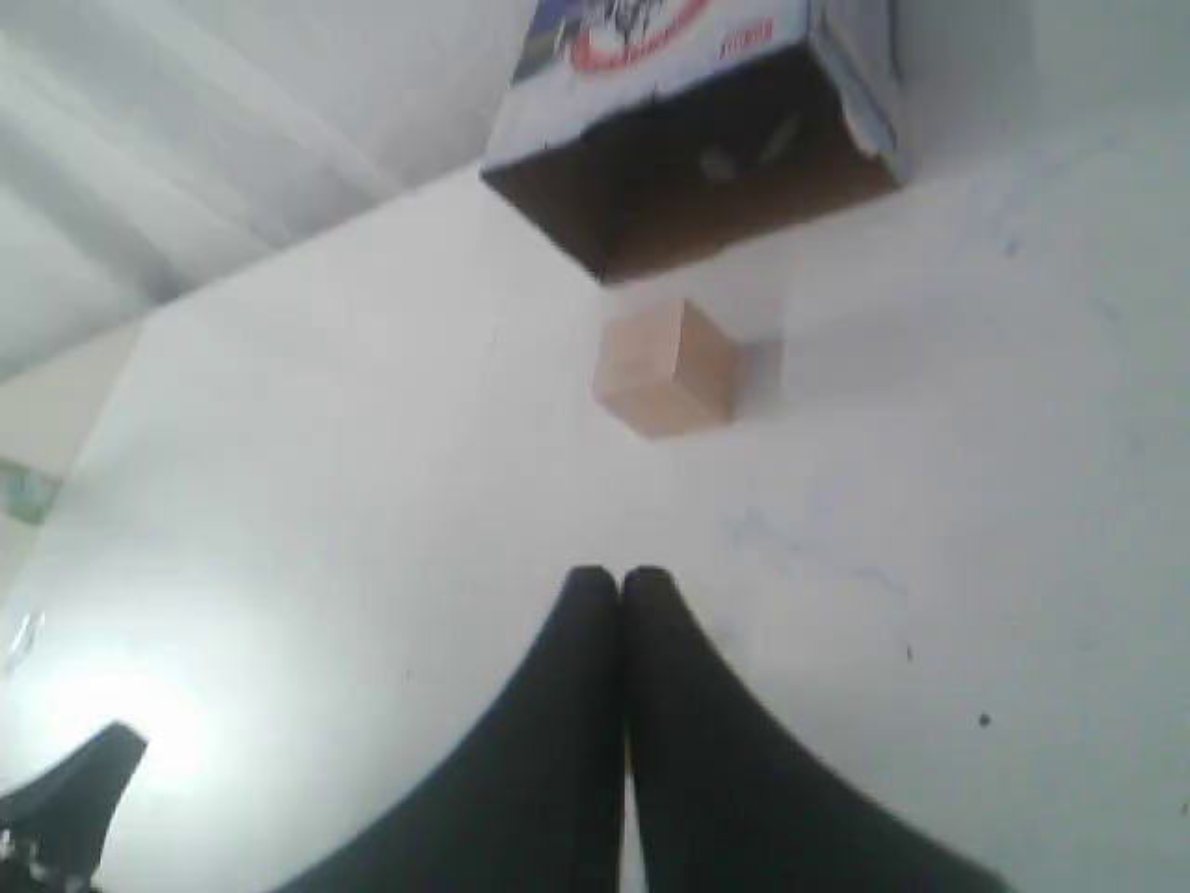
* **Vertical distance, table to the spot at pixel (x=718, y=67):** 12.9 cm
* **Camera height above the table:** 41.2 cm
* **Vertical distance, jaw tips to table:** 31.5 cm
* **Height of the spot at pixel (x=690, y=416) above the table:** 1.7 cm
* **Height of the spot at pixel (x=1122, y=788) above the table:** 0.0 cm
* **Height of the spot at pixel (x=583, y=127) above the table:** 13.3 cm
